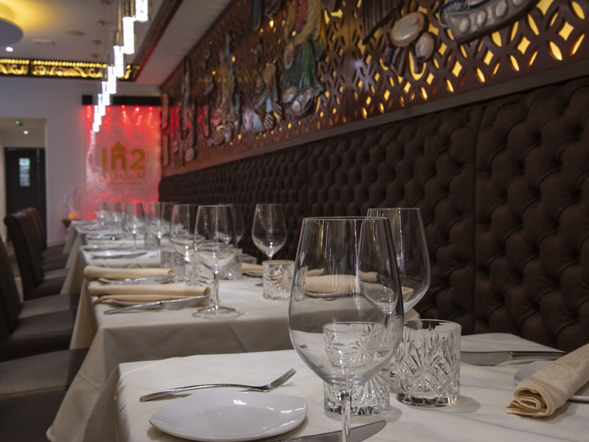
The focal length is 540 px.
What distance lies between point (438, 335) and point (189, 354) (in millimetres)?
651

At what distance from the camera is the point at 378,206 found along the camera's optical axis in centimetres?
231

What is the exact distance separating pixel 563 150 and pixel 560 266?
1.01 feet

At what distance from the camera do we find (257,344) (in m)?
1.25

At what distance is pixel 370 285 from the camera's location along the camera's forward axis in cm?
48

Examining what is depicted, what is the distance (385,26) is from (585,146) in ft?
4.39

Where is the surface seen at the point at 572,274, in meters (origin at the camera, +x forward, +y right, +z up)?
(1.42, 0.72, -0.14)

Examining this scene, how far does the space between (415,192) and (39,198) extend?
57.6ft

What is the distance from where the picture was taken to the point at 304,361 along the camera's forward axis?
1.71 ft

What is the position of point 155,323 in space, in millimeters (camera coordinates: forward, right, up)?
(1183, -302, -222)

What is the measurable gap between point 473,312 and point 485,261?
0.63 feet

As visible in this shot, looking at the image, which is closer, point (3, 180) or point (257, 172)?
point (257, 172)

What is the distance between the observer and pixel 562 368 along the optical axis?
30.0 inches

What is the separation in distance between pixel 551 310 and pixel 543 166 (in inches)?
15.5

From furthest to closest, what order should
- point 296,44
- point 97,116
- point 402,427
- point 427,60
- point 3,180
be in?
1. point 3,180
2. point 97,116
3. point 296,44
4. point 427,60
5. point 402,427

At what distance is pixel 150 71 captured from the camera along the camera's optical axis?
28.6 ft

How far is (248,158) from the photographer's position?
4495 millimetres

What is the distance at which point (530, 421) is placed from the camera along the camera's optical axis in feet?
2.17

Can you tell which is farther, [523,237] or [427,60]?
[427,60]

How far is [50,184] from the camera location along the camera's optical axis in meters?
9.64

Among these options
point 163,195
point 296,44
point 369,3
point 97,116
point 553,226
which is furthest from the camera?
point 163,195

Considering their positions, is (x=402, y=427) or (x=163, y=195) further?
(x=163, y=195)

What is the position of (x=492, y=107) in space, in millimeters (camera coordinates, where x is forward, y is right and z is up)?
(1723, 628, 358)
